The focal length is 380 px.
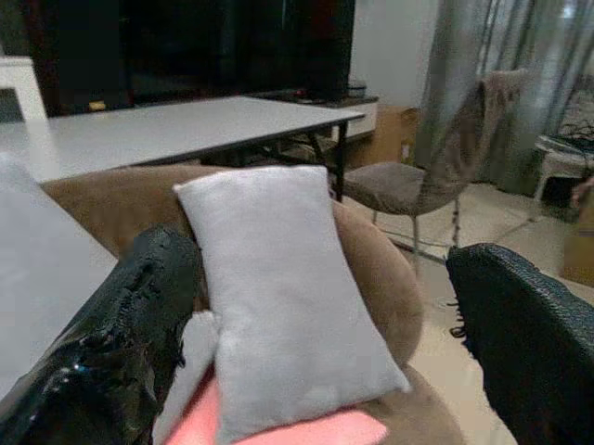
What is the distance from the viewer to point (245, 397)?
457 mm

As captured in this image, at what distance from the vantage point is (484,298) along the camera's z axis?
0.274 feet

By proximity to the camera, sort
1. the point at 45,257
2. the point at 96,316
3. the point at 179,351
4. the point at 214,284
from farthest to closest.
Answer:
1. the point at 214,284
2. the point at 45,257
3. the point at 179,351
4. the point at 96,316

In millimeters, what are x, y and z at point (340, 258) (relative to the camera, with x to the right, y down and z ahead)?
(68, 59, 583)

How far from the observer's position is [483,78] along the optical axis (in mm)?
1125

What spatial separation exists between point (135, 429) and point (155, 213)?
63.9 centimetres

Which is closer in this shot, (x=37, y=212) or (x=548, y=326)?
(x=548, y=326)

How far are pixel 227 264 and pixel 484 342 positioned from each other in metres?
0.477

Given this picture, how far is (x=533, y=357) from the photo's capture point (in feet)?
0.234

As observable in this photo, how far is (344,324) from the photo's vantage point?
1.685 feet

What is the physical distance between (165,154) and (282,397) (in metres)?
0.626

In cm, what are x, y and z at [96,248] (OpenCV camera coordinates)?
(-26.8, 3.9, 51.0)

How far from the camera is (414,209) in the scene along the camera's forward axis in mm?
1387

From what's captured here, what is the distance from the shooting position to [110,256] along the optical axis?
534 mm

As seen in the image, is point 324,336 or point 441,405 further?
point 441,405

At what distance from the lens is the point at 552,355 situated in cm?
6.7

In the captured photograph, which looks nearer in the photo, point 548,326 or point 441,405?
point 548,326

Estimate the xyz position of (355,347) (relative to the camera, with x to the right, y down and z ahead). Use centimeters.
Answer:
(7.9, 17.0, 50.3)

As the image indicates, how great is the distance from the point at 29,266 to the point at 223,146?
619 mm

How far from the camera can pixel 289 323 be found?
493mm

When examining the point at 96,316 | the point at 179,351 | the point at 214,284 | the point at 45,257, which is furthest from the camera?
the point at 214,284

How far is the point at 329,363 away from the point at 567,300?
446 millimetres
